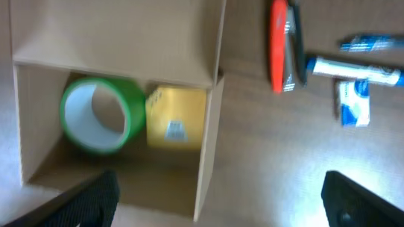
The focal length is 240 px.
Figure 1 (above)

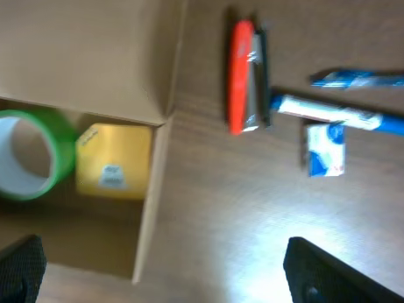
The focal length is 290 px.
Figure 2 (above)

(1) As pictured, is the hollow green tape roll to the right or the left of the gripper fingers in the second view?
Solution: left
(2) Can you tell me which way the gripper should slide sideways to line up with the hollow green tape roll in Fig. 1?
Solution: left
